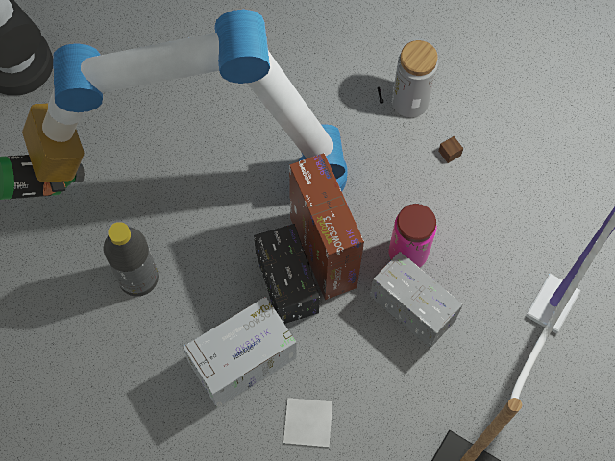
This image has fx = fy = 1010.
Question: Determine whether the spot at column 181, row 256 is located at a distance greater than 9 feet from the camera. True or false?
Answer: false

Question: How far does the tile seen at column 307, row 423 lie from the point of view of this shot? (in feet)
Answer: about 4.9 feet

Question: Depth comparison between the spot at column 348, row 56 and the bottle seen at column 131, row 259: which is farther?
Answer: the spot at column 348, row 56

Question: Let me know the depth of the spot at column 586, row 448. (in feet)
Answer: about 4.9 feet

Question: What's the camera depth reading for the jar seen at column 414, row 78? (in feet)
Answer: about 5.2 feet

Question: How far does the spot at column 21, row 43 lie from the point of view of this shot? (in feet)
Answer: about 5.3 feet

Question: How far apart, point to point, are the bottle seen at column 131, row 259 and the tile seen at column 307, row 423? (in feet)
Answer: about 1.2 feet

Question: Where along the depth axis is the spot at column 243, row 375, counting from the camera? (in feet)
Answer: about 4.8 feet

